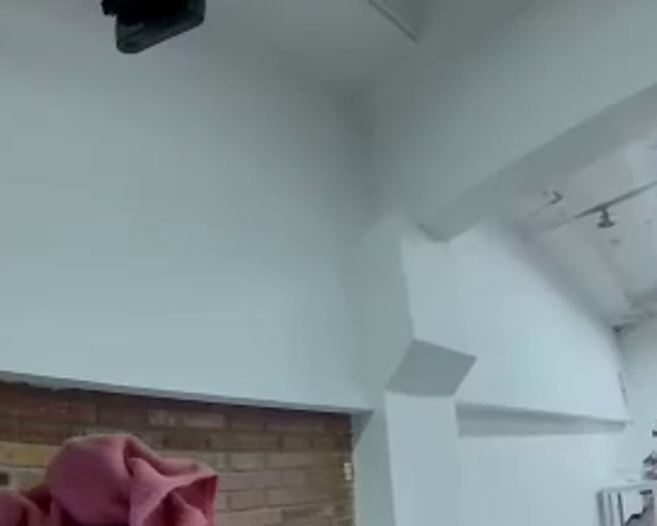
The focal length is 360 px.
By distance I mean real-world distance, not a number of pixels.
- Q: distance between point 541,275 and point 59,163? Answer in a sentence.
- The vector from point 541,275 to point 59,163 has a length of 3.50 m.
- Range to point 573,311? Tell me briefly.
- From the lens, point 573,311 is about 3.52 m away.
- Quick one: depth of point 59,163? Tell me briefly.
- Point 59,163 sits 0.90 m from the camera.
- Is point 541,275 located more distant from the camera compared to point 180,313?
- yes
